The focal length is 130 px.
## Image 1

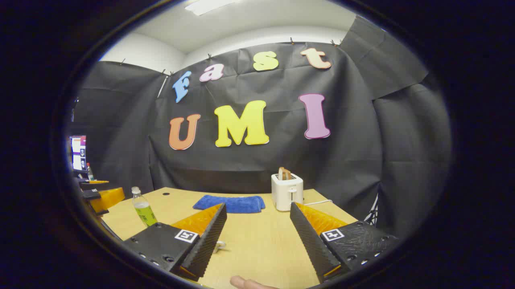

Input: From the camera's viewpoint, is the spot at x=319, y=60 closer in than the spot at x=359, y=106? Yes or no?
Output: no
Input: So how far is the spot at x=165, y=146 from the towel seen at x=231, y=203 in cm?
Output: 77.4
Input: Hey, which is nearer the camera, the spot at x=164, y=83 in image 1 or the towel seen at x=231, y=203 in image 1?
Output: towel seen at x=231, y=203 in image 1
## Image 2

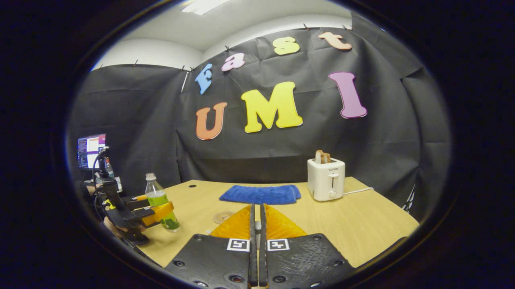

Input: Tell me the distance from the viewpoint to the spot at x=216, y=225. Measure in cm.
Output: 31.6
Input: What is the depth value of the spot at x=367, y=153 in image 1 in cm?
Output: 53.6
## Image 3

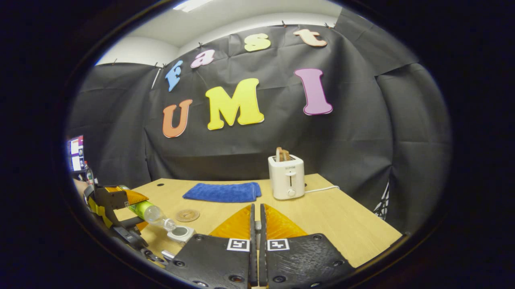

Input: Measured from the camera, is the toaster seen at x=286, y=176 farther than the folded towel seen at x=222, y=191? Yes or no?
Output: no
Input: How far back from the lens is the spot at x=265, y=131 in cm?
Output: 65.8
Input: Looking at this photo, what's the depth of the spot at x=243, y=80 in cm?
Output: 68.9
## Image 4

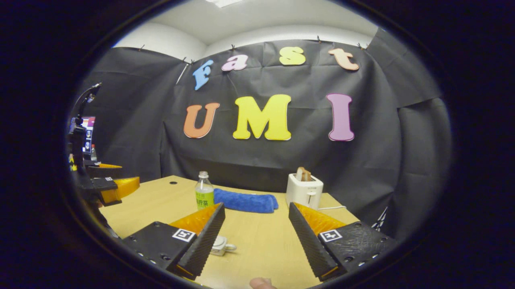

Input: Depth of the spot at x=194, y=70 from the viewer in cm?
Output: 104.3
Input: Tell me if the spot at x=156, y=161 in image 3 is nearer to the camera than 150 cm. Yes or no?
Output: yes
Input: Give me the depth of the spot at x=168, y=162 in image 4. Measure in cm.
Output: 90.4
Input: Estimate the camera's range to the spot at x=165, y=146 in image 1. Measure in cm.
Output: 88.0
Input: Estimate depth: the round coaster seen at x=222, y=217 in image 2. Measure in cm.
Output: 37.1
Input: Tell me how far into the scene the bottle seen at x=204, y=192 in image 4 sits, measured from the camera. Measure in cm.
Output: 34.2
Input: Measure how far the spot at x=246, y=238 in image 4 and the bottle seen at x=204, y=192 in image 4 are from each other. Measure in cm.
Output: 21.0
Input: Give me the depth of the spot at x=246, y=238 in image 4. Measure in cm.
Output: 29.9
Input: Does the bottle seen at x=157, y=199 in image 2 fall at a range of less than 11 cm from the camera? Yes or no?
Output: no
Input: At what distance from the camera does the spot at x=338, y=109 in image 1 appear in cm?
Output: 62.4
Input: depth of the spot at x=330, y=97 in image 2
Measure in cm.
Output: 54.9
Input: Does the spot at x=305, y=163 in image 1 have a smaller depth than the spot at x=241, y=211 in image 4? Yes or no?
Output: no
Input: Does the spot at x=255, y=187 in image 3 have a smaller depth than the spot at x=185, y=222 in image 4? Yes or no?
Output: no
